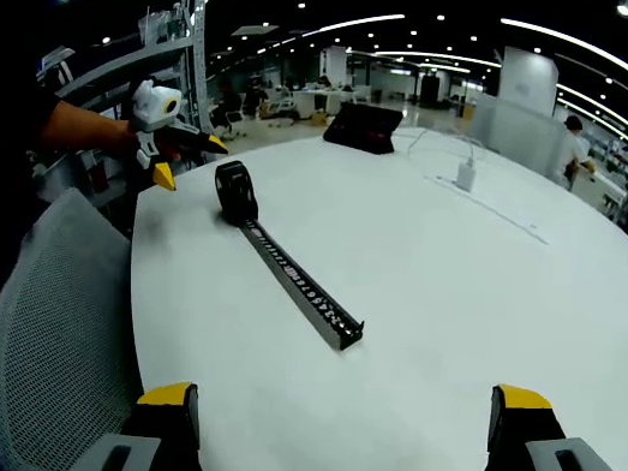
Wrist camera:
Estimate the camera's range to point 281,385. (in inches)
Estimated at 6.9 inches.
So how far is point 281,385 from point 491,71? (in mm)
Straight line: 5378 millimeters.
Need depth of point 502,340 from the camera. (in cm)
Around 18.3 centimeters.
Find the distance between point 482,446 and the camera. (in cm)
Roughly 10.9 centimeters.
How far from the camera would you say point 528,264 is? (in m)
About 0.264 meters.
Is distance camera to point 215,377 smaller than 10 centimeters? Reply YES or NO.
NO
